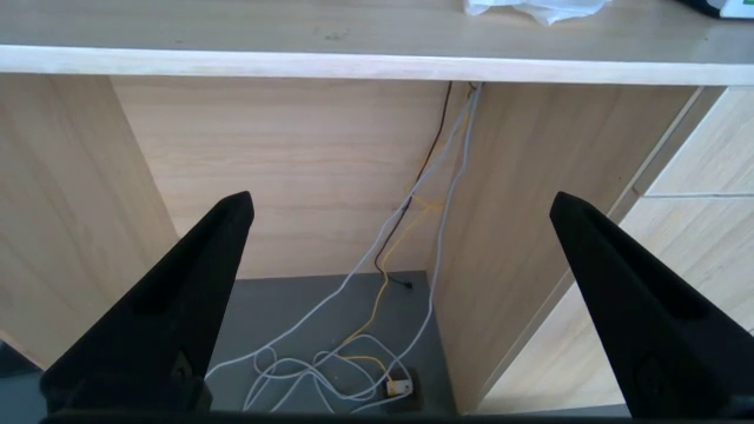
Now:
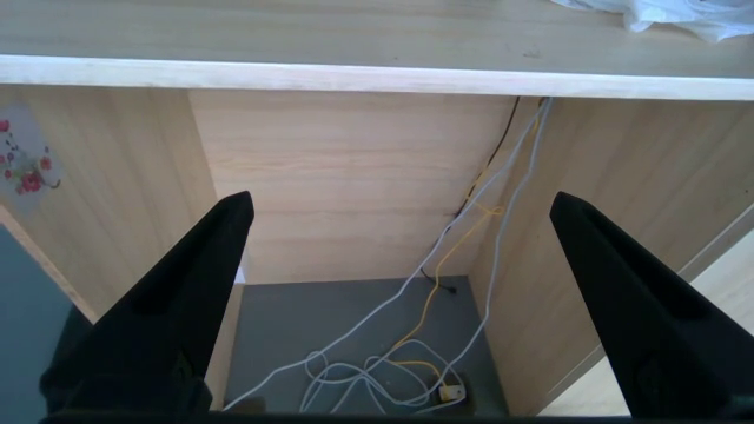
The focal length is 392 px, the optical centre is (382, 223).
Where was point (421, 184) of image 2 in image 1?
[364, 178]
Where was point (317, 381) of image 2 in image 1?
[264, 376]
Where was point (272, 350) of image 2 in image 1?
[222, 344]
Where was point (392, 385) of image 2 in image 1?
[340, 380]
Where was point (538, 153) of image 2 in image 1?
[473, 145]
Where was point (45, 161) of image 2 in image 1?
out of view
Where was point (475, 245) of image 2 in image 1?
[428, 240]
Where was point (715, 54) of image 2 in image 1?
[532, 32]
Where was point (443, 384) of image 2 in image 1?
[389, 378]
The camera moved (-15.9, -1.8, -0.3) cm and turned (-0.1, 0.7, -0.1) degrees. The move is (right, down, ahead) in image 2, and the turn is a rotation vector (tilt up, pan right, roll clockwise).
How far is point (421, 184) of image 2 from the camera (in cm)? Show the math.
In image 1: (364, 178)
Lens distortion: small
Without the rotation = (364, 178) rotated by (0.1, -0.7, 0.1) degrees = (359, 177)
Parallax in x = 359 − 421 = -62 px
Pixels from centre = 359 − 382 = -23 px
Depth = (focal length × move right − pixels from centre × move ahead) / parallax = (392 × (-15.9) − (-23) × (-0.3)) / (-62) = (-6232.8 − 6.9) / (-62) = -6239.7 / (-62) = 100.6 cm
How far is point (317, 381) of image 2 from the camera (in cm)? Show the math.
In image 1: (264, 376)
Lens distortion: small
Without the rotation = (264, 376) rotated by (0.1, -0.7, 0.1) degrees = (259, 376)
Parallax in x = 259 − 317 = -58 px
Pixels from centre = 259 − 382 = -123 px
Depth = (focal length × move right − pixels from centre × move ahead) / parallax = (392 × (-15.9) − (-123) × (-0.3)) / (-58) = (-6232.8 − 36.9) / (-58) = -6269.7 / (-58) = 108.1 cm
